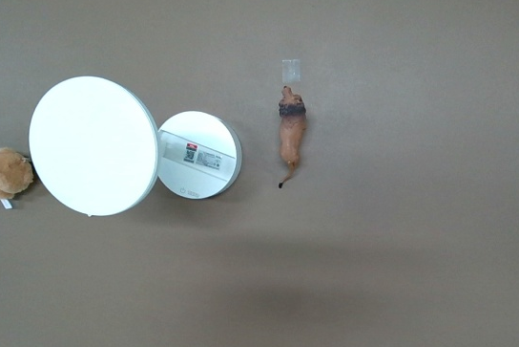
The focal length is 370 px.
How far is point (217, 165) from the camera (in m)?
0.506
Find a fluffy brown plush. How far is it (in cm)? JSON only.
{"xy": [6, 168], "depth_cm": 52.2}
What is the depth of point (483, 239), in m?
0.523
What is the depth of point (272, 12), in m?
0.492
